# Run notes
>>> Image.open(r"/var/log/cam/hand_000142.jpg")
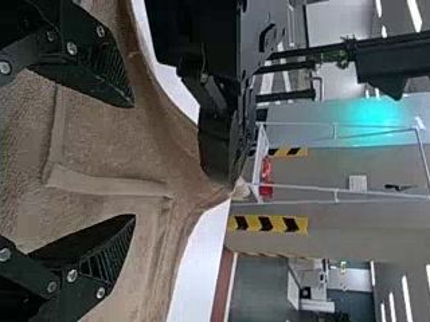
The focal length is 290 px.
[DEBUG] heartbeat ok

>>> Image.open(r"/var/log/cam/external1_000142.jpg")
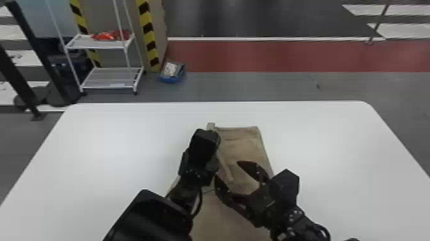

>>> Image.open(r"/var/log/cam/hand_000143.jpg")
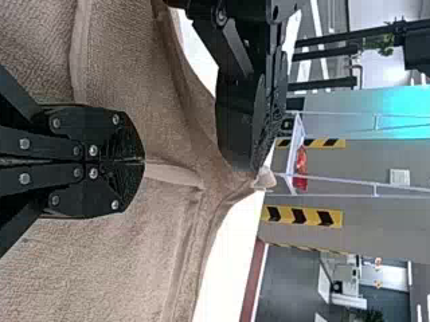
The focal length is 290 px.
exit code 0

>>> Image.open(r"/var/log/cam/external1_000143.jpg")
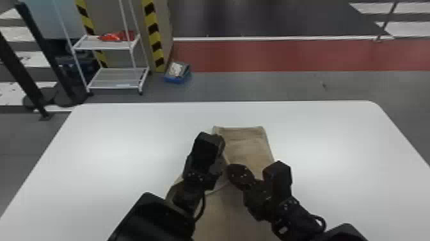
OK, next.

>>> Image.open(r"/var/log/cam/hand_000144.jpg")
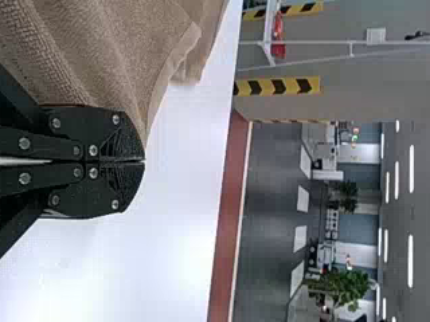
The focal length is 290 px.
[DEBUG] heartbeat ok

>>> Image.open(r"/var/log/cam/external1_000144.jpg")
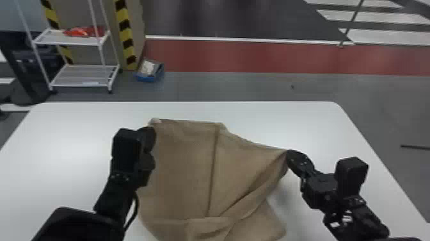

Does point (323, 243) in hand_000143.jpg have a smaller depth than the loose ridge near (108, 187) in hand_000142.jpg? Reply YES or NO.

NO

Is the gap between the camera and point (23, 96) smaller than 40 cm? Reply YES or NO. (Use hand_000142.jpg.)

YES

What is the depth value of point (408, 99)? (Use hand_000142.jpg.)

233 cm

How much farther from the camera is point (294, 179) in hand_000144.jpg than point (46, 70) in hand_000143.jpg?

575 cm

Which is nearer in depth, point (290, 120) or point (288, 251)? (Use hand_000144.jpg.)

Point (290, 120)

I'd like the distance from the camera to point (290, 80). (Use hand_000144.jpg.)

212 cm

